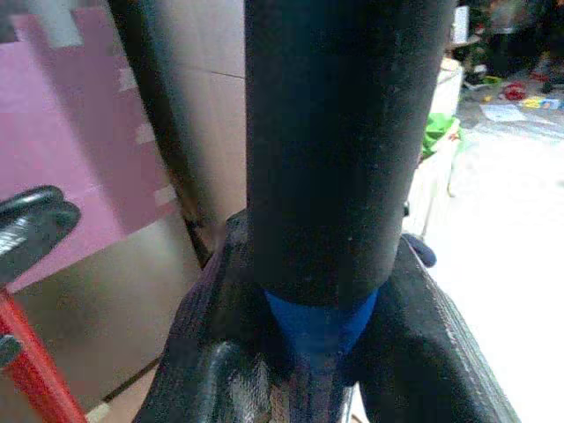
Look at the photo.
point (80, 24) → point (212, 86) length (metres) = 0.229
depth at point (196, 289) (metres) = 0.067
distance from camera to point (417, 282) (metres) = 0.066
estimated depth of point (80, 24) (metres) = 0.589
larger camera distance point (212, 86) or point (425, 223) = point (425, 223)
